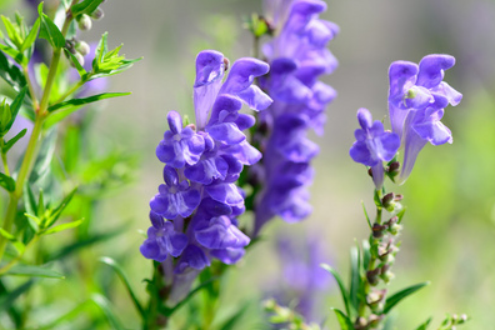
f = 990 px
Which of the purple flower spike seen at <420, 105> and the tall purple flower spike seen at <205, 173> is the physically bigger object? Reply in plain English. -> Larger one: the tall purple flower spike.
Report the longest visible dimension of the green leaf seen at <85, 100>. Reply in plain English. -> My estimate is 1.8 cm.
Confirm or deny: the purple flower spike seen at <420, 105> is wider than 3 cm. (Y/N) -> N.
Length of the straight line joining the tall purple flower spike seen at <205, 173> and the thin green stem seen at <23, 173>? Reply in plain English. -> Looks like 4.1 cm.
